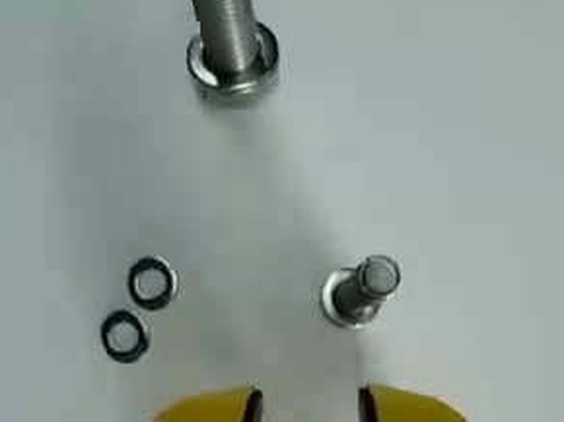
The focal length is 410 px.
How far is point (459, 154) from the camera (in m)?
0.154
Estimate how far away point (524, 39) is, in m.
0.174
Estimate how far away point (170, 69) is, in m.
0.169
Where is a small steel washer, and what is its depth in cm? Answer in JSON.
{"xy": [152, 265], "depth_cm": 14.2}
